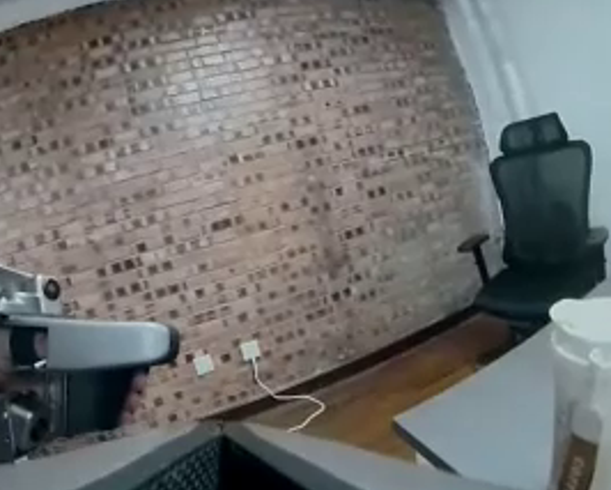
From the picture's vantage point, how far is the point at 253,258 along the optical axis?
1.724 m

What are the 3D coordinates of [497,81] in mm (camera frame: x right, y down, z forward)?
(1141, -918, 1871)

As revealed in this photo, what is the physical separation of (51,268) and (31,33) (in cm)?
122.6

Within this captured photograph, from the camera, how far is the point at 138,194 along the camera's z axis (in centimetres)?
148.8

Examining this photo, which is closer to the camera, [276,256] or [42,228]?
[42,228]

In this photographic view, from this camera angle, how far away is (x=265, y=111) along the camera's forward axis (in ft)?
5.669

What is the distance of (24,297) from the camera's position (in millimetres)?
193

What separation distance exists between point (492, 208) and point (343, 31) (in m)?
1.526

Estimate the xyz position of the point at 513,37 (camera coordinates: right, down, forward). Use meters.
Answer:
(1.324, -1.227, 1.884)

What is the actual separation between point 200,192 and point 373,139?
1032mm

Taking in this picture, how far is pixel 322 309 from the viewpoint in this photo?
1886 millimetres

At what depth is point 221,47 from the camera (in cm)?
162.7

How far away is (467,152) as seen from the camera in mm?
2284

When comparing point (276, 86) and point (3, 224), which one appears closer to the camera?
point (3, 224)

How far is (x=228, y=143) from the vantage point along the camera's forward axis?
1.656 metres

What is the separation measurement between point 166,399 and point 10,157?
1.439 m

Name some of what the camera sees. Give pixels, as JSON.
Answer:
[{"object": "cup", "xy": [602, 408]}]
